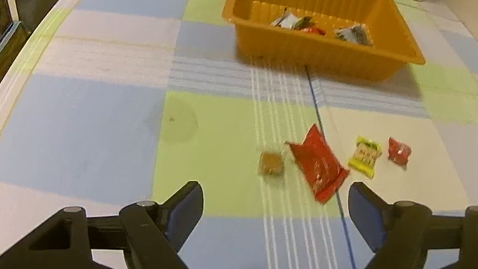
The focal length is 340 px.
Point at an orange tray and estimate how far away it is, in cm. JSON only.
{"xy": [327, 55], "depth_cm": 43.3}
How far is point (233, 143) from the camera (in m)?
0.340
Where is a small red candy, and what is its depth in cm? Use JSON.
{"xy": [399, 152], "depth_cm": 36.4}
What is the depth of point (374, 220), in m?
0.103
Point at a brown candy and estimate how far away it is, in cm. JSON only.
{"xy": [271, 164], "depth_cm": 32.0}
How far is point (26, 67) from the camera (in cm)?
32.8
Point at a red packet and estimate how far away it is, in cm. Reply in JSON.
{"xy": [319, 166], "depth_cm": 31.4}
